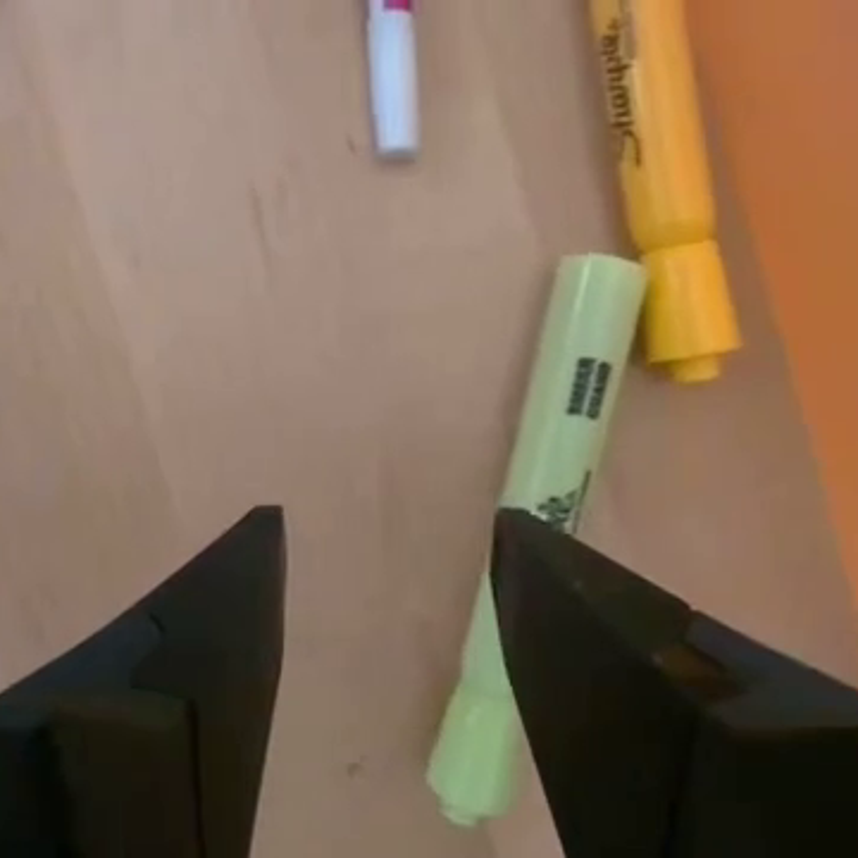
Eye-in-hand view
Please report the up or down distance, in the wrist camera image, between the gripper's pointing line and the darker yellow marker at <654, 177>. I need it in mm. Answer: Up 48 mm.
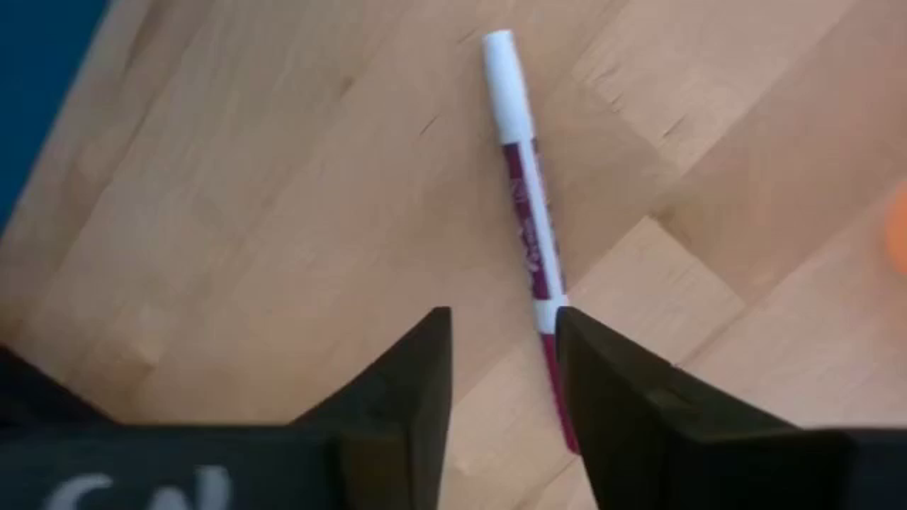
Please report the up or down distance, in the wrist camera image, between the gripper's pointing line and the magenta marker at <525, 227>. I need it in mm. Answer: Up 13 mm.
